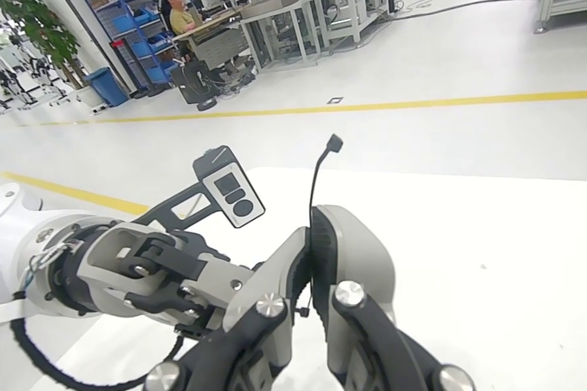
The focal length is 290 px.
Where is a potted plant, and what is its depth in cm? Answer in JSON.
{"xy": [17, 2], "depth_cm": 388.4}
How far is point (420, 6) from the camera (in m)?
3.891
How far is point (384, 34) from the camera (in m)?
3.612
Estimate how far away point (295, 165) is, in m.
2.007
